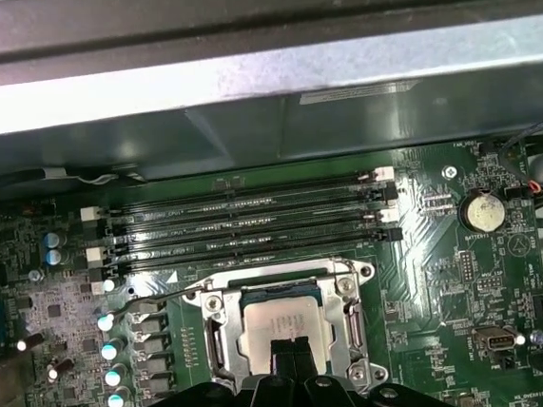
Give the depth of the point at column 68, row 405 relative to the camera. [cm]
19.9 cm
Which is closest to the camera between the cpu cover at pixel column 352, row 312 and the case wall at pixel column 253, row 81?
the case wall
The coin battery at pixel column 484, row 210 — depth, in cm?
19.7 cm
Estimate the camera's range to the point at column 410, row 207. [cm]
20.3 cm
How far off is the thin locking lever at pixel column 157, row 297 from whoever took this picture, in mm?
200 mm
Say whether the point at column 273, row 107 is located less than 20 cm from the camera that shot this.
yes
